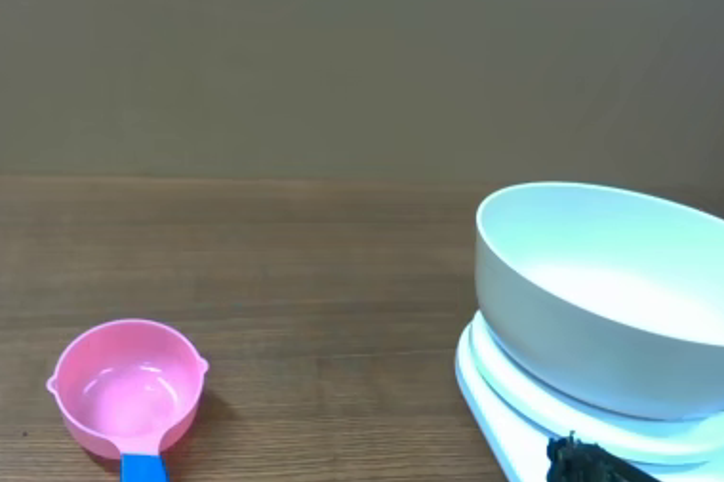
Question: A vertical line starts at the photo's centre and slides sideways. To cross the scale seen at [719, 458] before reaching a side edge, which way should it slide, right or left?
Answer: right

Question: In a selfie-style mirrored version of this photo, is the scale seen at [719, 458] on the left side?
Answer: yes

